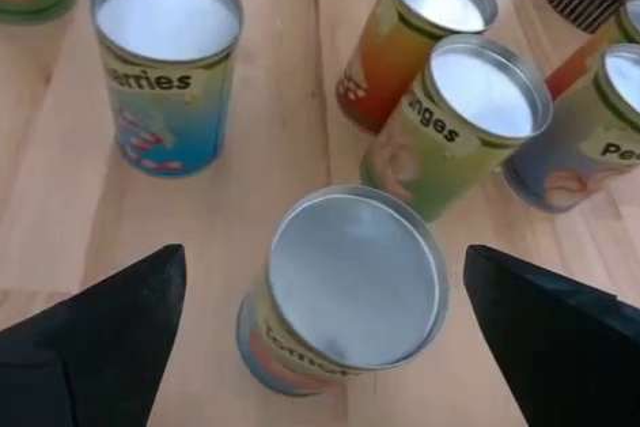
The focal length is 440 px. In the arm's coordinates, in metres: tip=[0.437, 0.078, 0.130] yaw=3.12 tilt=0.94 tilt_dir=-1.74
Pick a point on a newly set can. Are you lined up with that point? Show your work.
Newly set can: at (343, 309)
Where the gripper would land if it went straight down: (295, 312)
Error right in the image ≈ 0.017 m
Error up in the image ≈ 0.002 m
Image right, in the arm's axes = (cos(yaw), sin(yaw)) = (cos(3.12), sin(3.12)) = (-1.000, 0.022)
Image up, in the arm's axes = (-sin(yaw), cos(yaw)) = (-0.022, -1.000)
Move = error right * image right + error up * image up = 0.017 * (-1.000, 0.022) + 0.002 * (-0.022, -1.000) = (-0.017, -0.002) m
Goal = tip + move = (0.437, 0.078) + (-0.017, -0.002) = (0.420, 0.076) m
Length of the move = sqrt((-0.017)^2 + (-0.002)^2) = 0.017 m
Lined up (within 0.02 m)? 0.017 < 0.02, so yes
